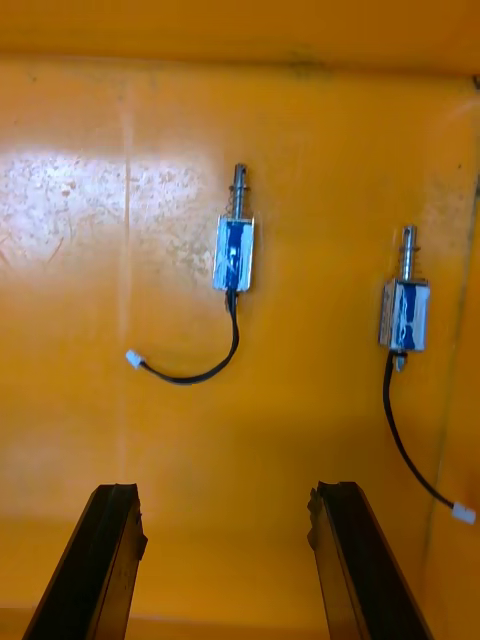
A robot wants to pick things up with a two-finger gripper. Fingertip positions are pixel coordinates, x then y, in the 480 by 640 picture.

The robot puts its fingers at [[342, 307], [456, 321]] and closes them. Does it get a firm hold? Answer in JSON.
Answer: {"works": true}

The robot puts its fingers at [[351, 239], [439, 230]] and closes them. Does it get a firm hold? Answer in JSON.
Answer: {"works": false, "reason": "slips"}

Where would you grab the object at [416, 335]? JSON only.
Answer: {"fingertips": [[357, 295], [443, 300]]}

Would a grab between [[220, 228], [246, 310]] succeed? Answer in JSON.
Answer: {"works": false, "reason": "finger_hits_object"}

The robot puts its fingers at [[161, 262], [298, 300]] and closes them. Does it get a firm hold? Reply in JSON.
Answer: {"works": true}

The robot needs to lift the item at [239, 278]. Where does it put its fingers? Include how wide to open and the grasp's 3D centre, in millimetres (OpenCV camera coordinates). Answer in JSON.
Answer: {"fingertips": [[191, 266], [275, 273]], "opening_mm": 38, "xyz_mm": [1, -18, 173]}

